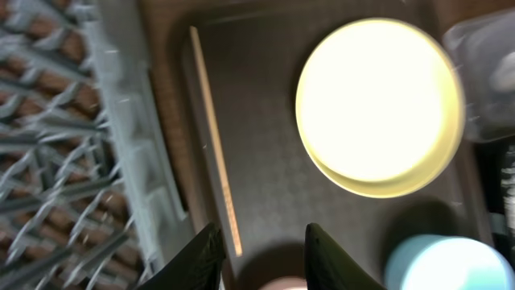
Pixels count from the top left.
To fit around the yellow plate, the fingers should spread 183 millimetres.
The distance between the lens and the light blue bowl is 291 millimetres.
